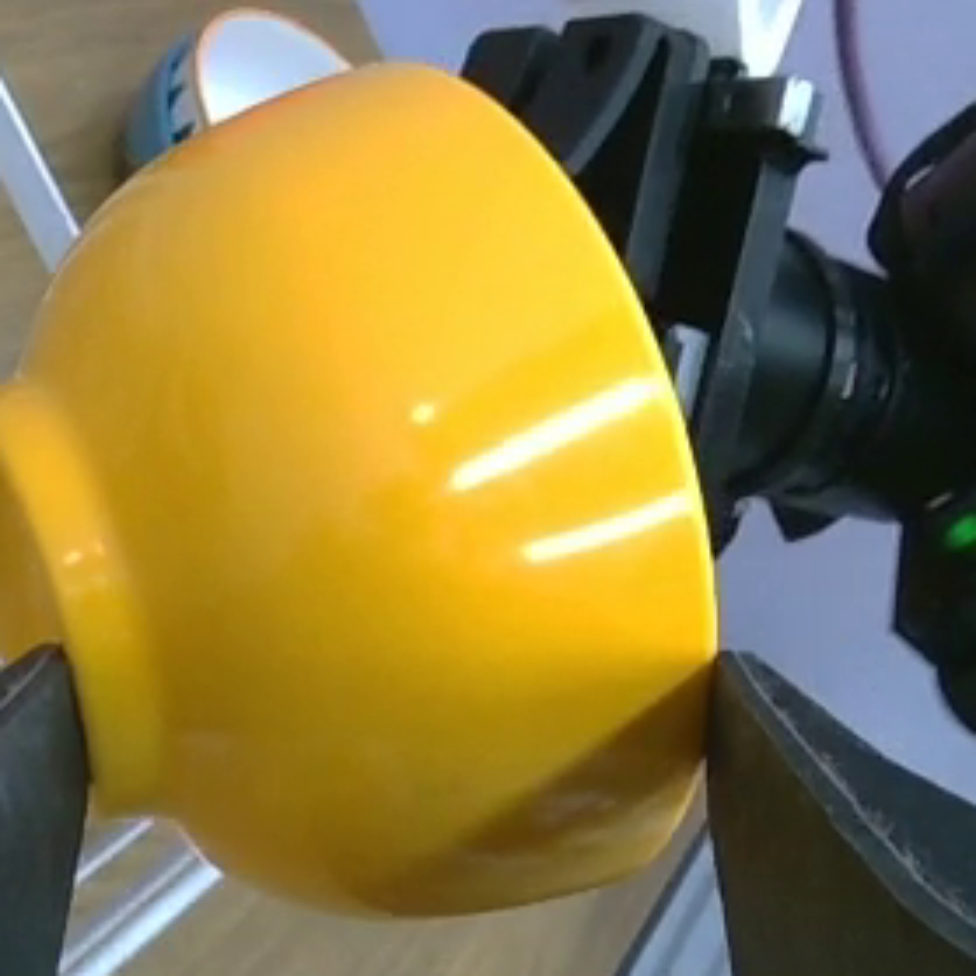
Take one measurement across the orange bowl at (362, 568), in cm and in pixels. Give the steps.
Actual size ≈ 8.9 cm
Opposite edges: (237, 119), (434, 906)
Size in pixels = sqrt((434 - 237)^2 + (906 - 119)^2) = 811 px
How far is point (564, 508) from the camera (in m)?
0.133
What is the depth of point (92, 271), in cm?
14.8
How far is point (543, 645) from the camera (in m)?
0.134
